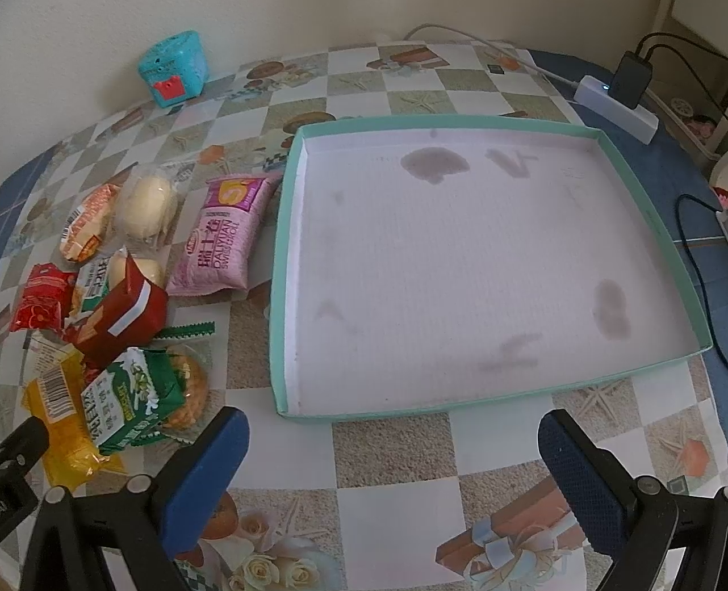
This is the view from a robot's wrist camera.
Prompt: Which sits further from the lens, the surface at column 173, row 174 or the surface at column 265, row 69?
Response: surface at column 265, row 69

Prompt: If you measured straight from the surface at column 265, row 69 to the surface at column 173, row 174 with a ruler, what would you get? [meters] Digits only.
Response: 0.216

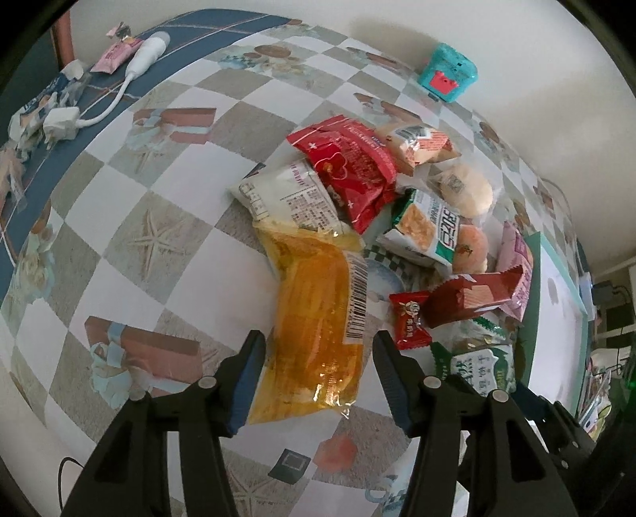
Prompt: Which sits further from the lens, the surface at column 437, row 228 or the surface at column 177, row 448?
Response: surface at column 437, row 228

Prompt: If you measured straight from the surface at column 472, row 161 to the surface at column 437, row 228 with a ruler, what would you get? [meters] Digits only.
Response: 0.195

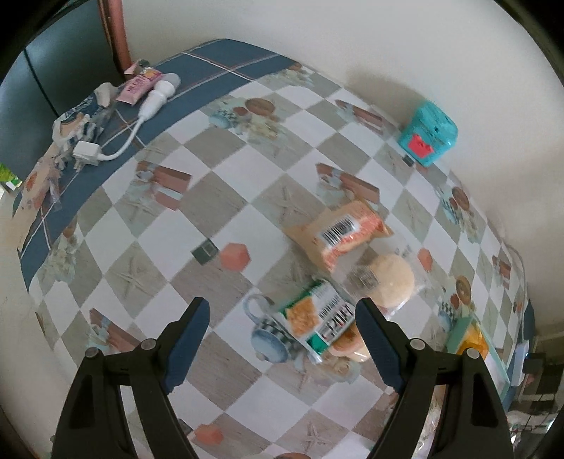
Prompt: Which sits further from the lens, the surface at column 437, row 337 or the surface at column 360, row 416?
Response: surface at column 437, row 337

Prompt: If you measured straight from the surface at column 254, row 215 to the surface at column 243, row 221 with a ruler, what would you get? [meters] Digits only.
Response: 0.014

